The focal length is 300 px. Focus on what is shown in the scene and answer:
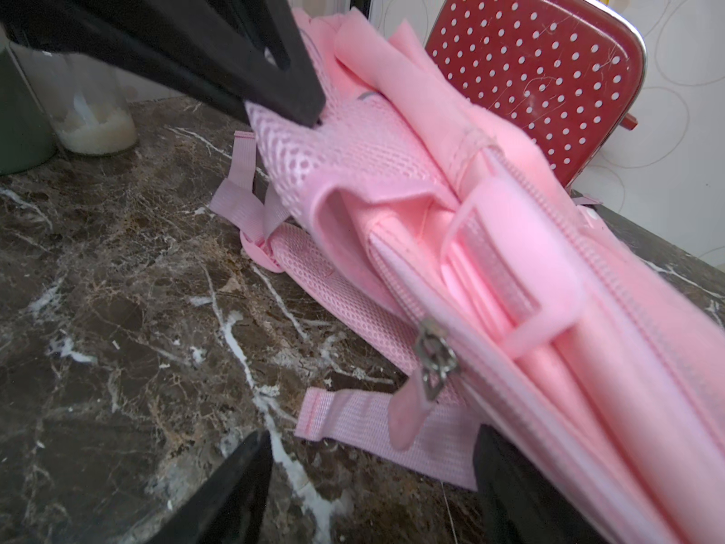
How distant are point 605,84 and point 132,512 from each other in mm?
510

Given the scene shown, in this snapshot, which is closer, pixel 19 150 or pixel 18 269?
pixel 18 269

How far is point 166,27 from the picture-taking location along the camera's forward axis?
0.070 metres

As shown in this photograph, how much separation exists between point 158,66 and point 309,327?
0.576 feet

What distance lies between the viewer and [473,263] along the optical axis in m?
0.092

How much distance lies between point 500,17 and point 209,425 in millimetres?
480

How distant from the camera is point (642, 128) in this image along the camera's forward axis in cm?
43.5

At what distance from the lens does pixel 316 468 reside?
0.173m

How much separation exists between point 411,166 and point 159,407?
0.613ft

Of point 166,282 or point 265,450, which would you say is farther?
point 166,282

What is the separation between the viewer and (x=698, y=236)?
428 mm

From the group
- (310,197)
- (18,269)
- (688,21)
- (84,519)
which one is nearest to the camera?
(310,197)

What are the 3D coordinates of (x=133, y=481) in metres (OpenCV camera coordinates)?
(-0.114, 0.098, 0.157)

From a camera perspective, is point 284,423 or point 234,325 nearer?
point 284,423

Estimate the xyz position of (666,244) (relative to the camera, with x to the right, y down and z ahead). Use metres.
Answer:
(0.455, -0.039, 0.435)

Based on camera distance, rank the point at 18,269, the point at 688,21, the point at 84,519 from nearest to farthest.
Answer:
the point at 84,519
the point at 18,269
the point at 688,21

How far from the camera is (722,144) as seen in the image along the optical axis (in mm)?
384

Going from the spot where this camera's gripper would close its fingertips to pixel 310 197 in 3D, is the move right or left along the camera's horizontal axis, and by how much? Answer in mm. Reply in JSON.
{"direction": "left", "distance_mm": 18}

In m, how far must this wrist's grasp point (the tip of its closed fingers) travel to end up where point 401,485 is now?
0.103

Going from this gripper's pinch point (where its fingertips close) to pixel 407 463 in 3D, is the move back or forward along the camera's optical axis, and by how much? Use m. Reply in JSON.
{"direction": "forward", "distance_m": 0.077}

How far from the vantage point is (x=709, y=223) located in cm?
41.5

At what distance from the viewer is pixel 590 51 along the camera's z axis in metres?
0.323

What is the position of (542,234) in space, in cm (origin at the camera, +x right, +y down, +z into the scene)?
(5.0, -1.0, 8.2)

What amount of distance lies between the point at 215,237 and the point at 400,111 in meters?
0.211

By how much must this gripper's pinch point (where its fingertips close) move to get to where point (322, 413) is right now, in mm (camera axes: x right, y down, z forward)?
(-28, 30, 93)

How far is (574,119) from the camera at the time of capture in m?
0.345

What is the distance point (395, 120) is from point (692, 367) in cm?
11.4
